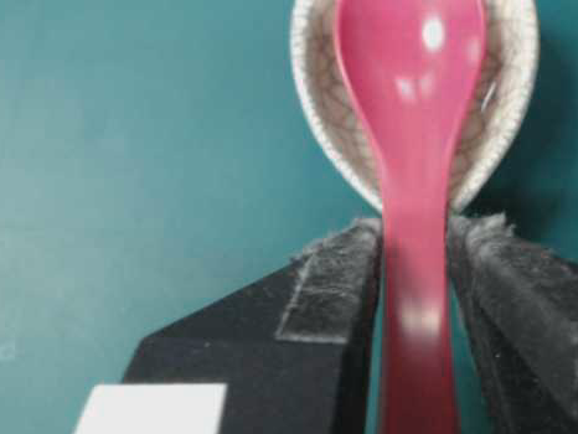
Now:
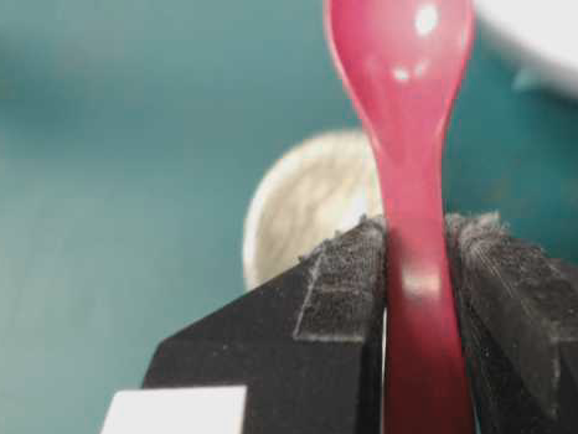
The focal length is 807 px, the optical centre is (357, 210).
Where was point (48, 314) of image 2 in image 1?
[52, 135]
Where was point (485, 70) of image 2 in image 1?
out of view
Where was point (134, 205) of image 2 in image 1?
[154, 13]
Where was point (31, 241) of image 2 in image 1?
[32, 53]
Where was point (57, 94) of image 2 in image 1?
out of view
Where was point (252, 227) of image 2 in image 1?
[299, 21]
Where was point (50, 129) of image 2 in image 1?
out of view
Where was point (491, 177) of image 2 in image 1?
out of view
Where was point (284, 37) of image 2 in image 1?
out of view
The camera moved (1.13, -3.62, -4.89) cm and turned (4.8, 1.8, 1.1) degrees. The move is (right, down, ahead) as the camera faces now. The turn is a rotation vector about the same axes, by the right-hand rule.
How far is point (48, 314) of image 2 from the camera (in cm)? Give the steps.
Match in image 1: (52, 135)
Lens distortion: small
Without the rotation = (52, 135) rotated by (-4.8, -1.8, -1.1) degrees = (23, 208)
Shift in y = 208 − 314 = -106 px
Pixels from centre = 208 − 210 = -2 px
Depth = (focal length × move down − pixels from centre × move ahead) ÷ shift = (807 × (-3.62) − (-2) × (-4.89)) ÷ (-106) = (-2921.34 − 9.78) ÷ (-106) = -2931.12 ÷ (-106) = 27.7 cm
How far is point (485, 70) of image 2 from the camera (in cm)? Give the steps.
Match in image 1: out of view, so can't triangulate
Estimated depth ≈ 31.5 cm
